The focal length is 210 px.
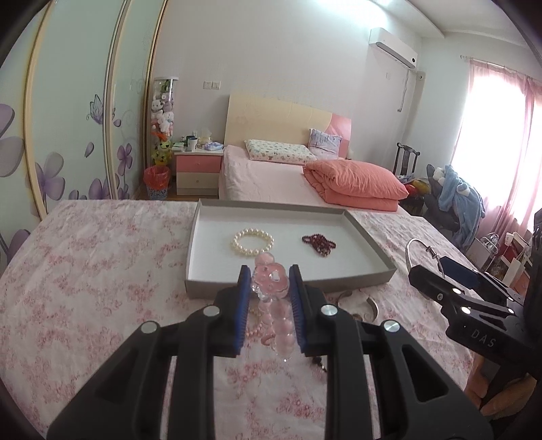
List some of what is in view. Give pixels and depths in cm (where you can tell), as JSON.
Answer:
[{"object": "pink bead bracelet", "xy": [273, 305]}, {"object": "grey tray", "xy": [200, 267], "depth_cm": 27.9}, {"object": "dark red bead bracelet", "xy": [318, 244]}, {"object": "pearl bracelet", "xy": [252, 242]}, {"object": "orange quilt", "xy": [356, 183], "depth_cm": 123.4}]

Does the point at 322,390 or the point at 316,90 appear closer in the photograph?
the point at 322,390

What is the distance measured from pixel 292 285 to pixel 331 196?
50.06 inches

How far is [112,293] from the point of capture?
20.2 centimetres

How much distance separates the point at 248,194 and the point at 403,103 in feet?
9.418

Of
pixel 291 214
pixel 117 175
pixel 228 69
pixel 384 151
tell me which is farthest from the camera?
pixel 384 151

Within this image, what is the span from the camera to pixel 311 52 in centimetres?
172.6

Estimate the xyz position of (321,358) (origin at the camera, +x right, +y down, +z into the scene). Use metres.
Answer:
(0.056, 0.151, 0.187)

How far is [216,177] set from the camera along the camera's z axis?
6.305 ft

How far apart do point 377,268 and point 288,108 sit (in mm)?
2103

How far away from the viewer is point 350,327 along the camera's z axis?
0.206 feet

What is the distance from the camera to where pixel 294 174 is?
5.393 feet

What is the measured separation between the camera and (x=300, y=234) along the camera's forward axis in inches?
15.65

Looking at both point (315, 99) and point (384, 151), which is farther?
point (384, 151)

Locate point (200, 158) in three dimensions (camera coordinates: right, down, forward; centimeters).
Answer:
(-64.6, -57.3, 178.7)

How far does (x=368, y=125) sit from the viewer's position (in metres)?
2.368

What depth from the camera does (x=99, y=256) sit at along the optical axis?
0.244 metres

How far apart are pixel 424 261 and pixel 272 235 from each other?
37.2cm
